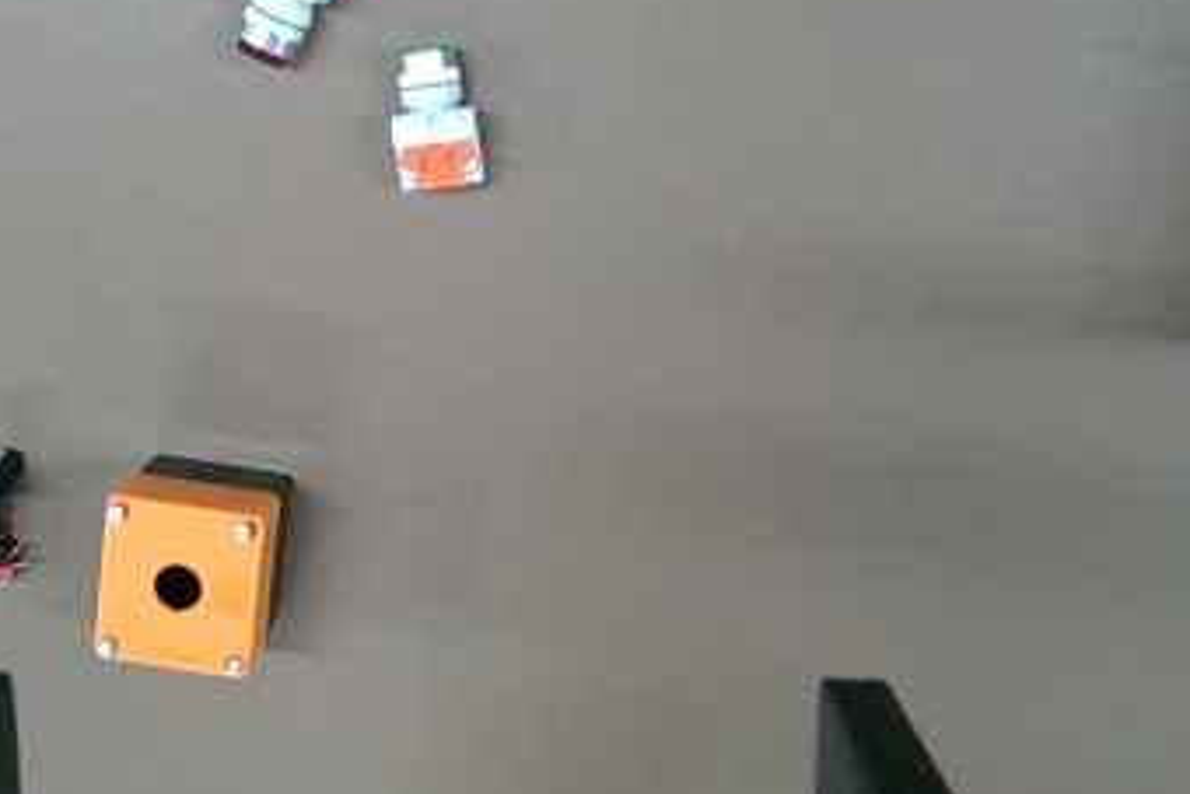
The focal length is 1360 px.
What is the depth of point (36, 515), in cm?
66.5
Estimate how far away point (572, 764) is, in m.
0.67
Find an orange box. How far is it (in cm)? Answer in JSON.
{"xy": [194, 526], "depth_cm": 59.8}
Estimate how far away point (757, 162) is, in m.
0.62
